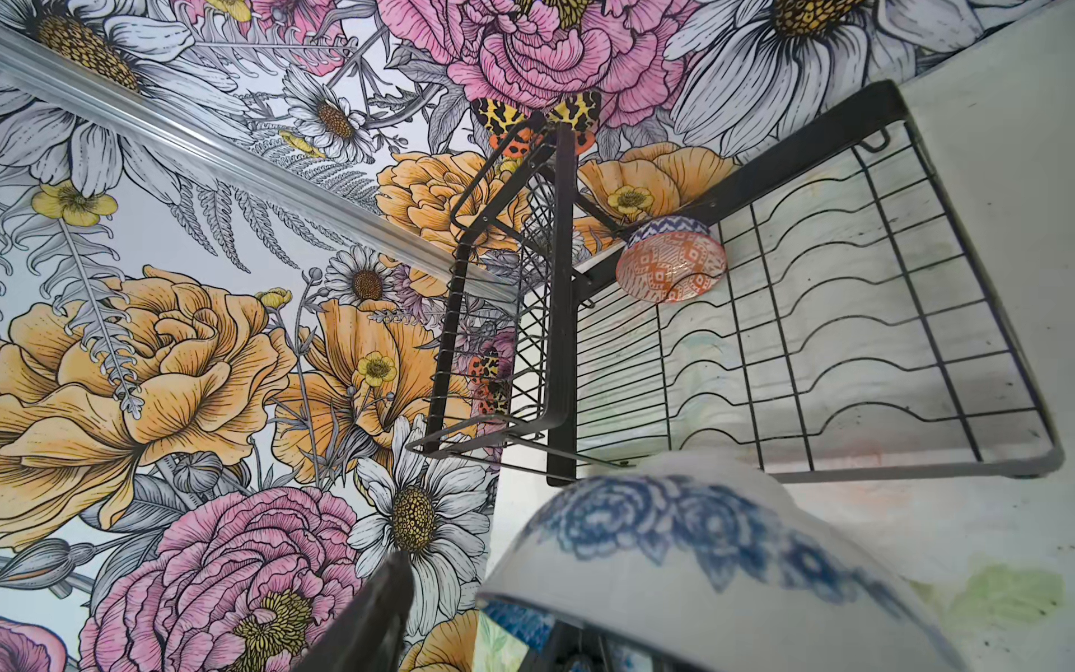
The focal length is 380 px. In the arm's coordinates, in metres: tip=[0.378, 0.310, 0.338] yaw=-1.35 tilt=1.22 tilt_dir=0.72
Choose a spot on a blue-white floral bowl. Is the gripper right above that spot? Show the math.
Blue-white floral bowl: pixel (677, 551)
Going straight down, the gripper lands at: (901, 576)
Offset right in the image ≈ 0.036 m (measured parallel to the ground, though from here the point appears left of the landing spot)
Offset up in the image ≈ 0.002 m
Image right, in the arm's axes = (cos(yaw), sin(yaw)) = (cos(-1.35), sin(-1.35)) = (0.219, -0.976)
Image up, in the arm's axes = (-sin(yaw), cos(yaw)) = (0.976, 0.219)
Move = offset right × image right + offset up × image up = 0.036 × (0.219, -0.976) + 0.002 × (0.976, 0.219) = (0.010, -0.035) m
Target = tip + move = (0.378, 0.310) + (0.010, -0.035) = (0.388, 0.275) m
Length of the move = √(0.010² + (-0.035)²) = 0.036 m
Lined up (within 0.02 m)? 0.036 ≥ 0.02, so no
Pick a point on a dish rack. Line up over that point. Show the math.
Dish rack: pixel (845, 367)
Going straight down, the gripper lands at: (901, 576)
Offset right in the image ≈ 0.020 m (measured parallel to the ground, though from here the point appears left of the landing spot)
Offset up in the image ≈ 0.141 m
Image right, in the arm's axes = (cos(yaw), sin(yaw)) = (cos(-1.35), sin(-1.35)) = (0.219, -0.976)
Image up, in the arm's axes = (-sin(yaw), cos(yaw)) = (0.976, 0.219)
Move = offset right × image right + offset up × image up = 0.020 × (0.219, -0.976) + 0.141 × (0.976, 0.219) = (0.142, 0.011) m
Target = tip + move = (0.378, 0.310) + (0.142, 0.011) = (0.520, 0.321) m
Length of the move = √(0.142² + 0.011²) = 0.142 m
Lined up already (within 0.02 m)? 0.142 ≥ 0.02, so no
